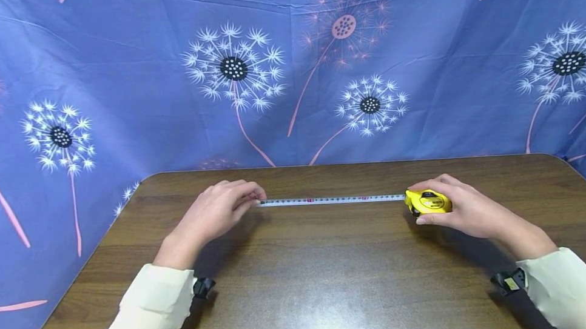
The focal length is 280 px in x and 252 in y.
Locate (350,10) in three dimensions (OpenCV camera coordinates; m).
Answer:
(0.089, -0.266, 0.416)

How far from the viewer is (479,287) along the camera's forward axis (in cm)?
43.2

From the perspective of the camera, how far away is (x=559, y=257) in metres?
0.32

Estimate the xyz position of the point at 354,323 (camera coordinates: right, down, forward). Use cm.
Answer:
(9.1, 25.5, 42.0)

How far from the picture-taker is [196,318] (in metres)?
0.46

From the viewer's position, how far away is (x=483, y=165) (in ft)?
2.08

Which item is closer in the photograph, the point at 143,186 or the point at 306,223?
the point at 306,223

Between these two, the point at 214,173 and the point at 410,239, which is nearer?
the point at 410,239

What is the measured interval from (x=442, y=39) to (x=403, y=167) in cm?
32.8

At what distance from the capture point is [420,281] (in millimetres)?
453

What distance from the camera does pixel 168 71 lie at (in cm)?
51.8

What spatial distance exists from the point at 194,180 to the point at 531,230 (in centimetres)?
66.7

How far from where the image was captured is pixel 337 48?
46.9 centimetres

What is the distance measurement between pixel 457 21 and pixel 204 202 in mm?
523

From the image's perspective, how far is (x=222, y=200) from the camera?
1.489 ft

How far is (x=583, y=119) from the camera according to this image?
56.1 cm

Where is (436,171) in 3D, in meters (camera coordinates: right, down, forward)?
(0.340, 0.018, 0.639)

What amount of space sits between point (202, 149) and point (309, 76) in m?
0.32

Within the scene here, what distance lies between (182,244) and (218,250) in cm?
14.9

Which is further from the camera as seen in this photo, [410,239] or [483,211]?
[410,239]

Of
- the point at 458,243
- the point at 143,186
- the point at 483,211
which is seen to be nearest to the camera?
the point at 483,211

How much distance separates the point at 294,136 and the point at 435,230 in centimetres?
35.3

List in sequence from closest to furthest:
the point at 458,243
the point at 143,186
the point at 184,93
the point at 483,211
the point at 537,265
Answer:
the point at 537,265
the point at 483,211
the point at 458,243
the point at 184,93
the point at 143,186
